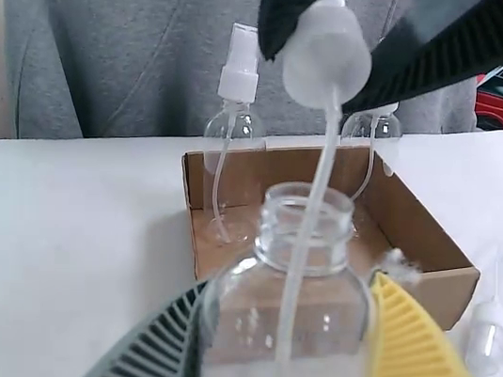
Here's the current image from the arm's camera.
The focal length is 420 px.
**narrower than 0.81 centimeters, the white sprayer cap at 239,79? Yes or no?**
no

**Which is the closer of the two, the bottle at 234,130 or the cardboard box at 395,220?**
the bottle

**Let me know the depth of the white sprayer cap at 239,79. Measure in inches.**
approximately 10.5 inches

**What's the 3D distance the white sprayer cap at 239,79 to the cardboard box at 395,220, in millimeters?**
approximately 165 millimeters

